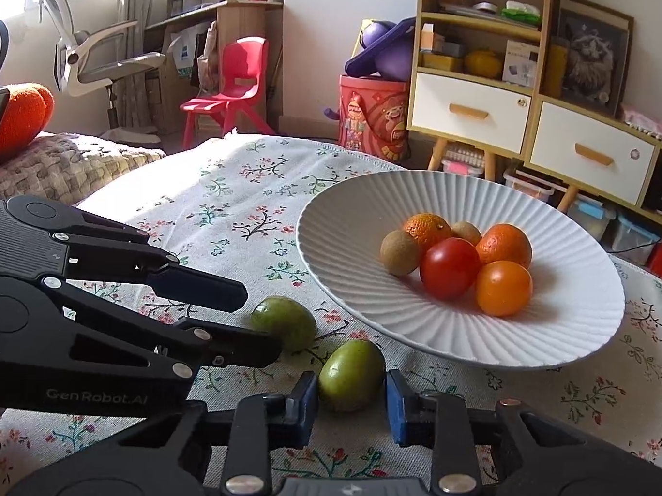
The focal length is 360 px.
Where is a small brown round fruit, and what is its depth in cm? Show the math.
Pixel: (400, 249)
Edge pixels: (384, 238), (415, 269)
Size in pixels = √((415 - 384)² + (269 - 238)²) = 44 px
Physical size ≈ 2.6 cm
Depth = focal length × physical size / size in pixels = 360 × 2.6 / 44 = 21.3 cm
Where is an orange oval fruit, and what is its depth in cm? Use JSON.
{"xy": [504, 284], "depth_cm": 18.1}
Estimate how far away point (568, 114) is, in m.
0.763
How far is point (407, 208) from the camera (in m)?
0.268
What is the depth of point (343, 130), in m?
1.180
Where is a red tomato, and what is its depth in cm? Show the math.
Pixel: (451, 262)
Edge pixels: (421, 281), (478, 256)
Size in pixels = √((478 - 421)² + (281 - 256)²) = 62 px
Physical size ≈ 3.6 cm
Depth = focal length × physical size / size in pixels = 360 × 3.6 / 62 = 20.9 cm
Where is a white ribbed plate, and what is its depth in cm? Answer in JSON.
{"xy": [575, 310], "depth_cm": 17.8}
